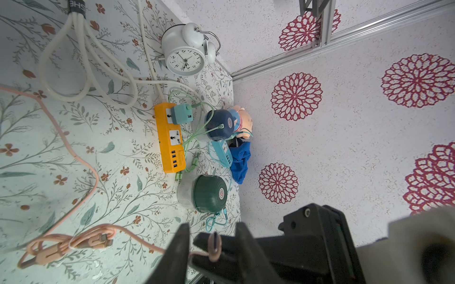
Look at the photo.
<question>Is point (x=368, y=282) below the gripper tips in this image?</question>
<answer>Yes.</answer>
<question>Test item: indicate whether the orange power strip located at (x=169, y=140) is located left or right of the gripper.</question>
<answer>Left.</answer>
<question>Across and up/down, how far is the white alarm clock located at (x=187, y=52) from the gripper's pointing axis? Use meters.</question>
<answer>Left 0.065 meters / up 0.092 meters.</answer>
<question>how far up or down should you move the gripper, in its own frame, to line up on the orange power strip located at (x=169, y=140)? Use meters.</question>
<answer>Down 0.076 meters.</answer>
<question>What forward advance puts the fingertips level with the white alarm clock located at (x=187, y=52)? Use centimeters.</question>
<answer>34.2 centimeters.</answer>
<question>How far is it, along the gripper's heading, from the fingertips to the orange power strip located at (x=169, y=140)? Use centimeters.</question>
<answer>26.4 centimeters.</answer>
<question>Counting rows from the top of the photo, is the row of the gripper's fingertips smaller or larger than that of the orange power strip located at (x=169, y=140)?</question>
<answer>Larger.</answer>
